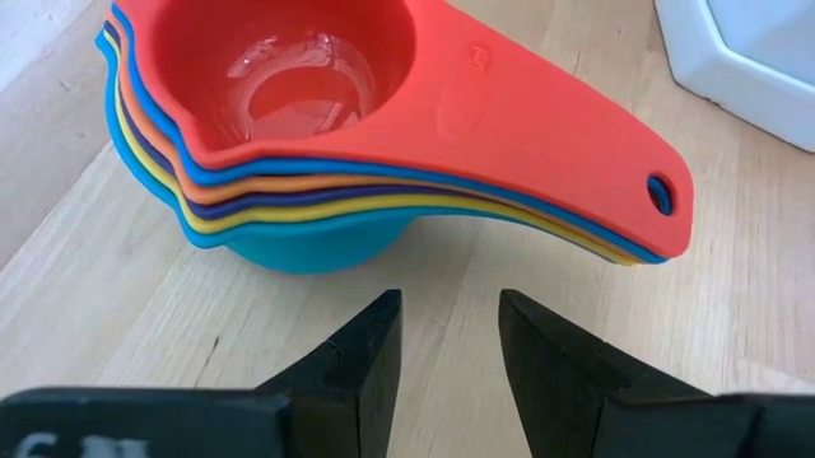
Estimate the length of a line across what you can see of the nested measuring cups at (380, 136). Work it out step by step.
Real size ≈ 12.9 cm
Opposite edges: (111, 136), (657, 136)
Apparent size = 657 − 111 = 546 px
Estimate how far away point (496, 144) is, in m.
0.087
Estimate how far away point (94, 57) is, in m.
0.168
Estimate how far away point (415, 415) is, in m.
0.128
